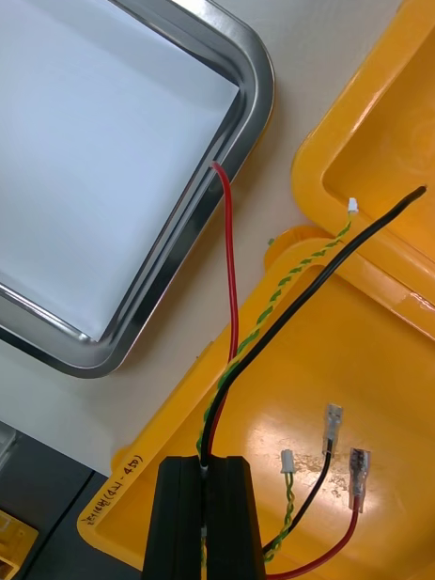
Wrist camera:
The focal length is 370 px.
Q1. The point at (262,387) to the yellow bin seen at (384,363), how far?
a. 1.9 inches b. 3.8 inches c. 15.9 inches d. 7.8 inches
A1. b.

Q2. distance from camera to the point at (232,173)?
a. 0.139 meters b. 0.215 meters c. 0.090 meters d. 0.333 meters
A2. b.

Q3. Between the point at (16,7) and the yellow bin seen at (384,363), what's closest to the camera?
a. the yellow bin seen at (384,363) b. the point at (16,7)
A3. b.

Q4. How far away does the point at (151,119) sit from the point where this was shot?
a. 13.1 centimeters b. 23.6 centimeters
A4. b.

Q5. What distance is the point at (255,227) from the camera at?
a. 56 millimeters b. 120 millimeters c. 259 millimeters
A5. c.

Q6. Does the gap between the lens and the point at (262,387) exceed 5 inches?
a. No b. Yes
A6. b.

